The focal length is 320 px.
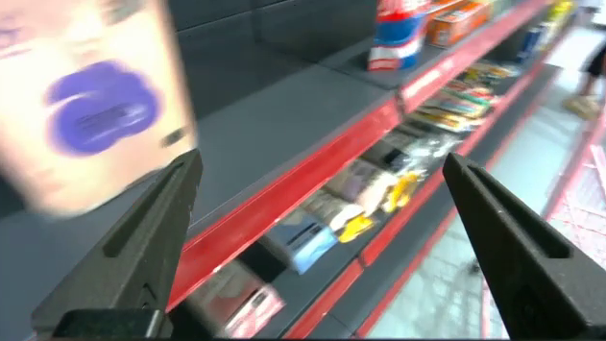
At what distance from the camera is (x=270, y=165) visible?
12.85 inches

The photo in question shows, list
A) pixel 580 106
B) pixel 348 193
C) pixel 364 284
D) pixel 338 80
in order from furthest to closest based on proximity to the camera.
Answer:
1. pixel 580 106
2. pixel 364 284
3. pixel 348 193
4. pixel 338 80

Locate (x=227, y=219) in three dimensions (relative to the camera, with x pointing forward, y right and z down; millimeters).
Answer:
(287, -69, 45)

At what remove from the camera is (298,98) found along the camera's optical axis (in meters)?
0.432

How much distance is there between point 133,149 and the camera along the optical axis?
28.9 centimetres

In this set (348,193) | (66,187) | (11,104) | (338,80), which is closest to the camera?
(11,104)

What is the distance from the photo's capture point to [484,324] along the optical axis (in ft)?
3.547

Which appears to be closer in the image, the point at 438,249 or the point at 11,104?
the point at 11,104

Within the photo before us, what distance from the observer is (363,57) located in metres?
0.533

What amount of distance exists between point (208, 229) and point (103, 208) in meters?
0.106

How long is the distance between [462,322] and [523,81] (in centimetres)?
101.8

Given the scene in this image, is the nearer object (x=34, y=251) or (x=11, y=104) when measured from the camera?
(x=11, y=104)

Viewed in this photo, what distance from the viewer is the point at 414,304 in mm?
1148

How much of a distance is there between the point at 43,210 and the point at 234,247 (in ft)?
0.616

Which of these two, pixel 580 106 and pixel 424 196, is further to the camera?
pixel 580 106

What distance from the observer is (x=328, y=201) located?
79.7cm

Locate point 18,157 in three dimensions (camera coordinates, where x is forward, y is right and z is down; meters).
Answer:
(0.235, -0.214, -0.010)

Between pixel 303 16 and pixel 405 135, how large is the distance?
47.7 cm

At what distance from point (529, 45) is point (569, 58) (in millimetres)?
1802

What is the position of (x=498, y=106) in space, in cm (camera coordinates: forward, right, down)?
(120.5, 74.6, -24.5)

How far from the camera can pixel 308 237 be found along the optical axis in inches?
27.91

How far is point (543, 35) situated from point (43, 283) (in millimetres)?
1860

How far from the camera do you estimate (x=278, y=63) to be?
1.718ft
